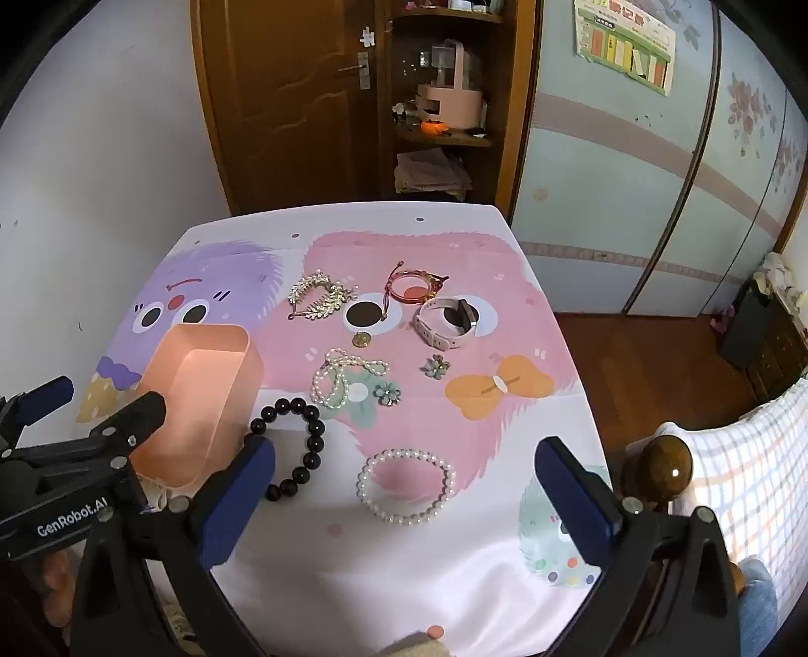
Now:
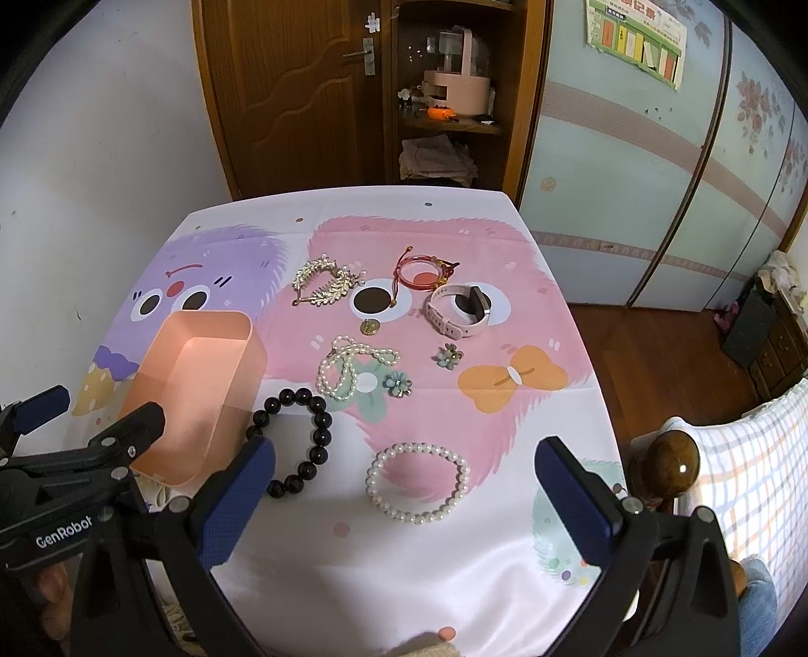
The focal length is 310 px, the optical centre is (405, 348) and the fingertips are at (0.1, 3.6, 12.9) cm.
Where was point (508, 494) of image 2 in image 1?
[495, 497]
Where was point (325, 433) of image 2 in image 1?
[318, 440]
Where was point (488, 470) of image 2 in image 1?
[474, 474]
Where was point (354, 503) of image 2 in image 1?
[346, 504]
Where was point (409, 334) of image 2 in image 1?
[399, 346]
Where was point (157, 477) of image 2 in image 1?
[159, 481]
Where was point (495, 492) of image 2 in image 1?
[481, 495]
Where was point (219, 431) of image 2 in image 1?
[219, 437]
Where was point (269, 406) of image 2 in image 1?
[265, 414]
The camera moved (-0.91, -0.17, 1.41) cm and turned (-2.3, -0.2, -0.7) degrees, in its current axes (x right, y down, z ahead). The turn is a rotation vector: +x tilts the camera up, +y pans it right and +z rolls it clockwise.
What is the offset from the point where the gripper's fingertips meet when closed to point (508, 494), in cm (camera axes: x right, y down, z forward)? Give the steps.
In image 1: (495, 497)
Lens distortion: too large to triangulate
Depth by eye ≈ 21.7 cm
Right of the camera ≈ 8.3 cm
Down from the camera ≈ 11.6 cm
Offset = (right, down, depth) - fingertips = (8.3, 11.6, 21.7) - (0.1, 3.6, 12.9) = (8.2, 8.0, 8.8) cm
Between the fingers? no
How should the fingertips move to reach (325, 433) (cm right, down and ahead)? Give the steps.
In image 1: (318, 440)
Lens distortion: small
Corrected for the turn = (318, 440) rotated by (2.3, 0.2, 0.7) degrees = (319, 425)
Parallax in y = 425 - 433 = -8 px, too small to triangulate
Depth by eye ≈ 23.8 cm
Right of the camera ≈ -6.4 cm
Down from the camera ≈ 6.9 cm
Offset = (right, down, depth) - fingertips = (-6.4, 6.9, 23.8) - (0.1, 3.6, 12.9) = (-6.5, 3.3, 10.9) cm
Between the fingers? no
